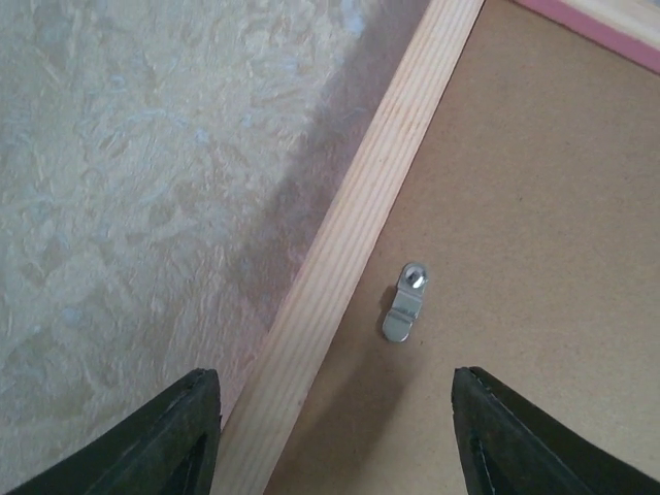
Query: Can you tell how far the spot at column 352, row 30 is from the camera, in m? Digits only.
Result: 0.139
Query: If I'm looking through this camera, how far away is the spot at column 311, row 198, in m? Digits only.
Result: 0.128
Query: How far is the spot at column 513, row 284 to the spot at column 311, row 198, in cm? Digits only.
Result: 7.0
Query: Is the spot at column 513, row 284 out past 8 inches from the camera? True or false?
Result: False.
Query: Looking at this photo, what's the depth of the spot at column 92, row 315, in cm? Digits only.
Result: 11.6
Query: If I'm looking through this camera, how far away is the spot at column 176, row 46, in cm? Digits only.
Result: 13.1
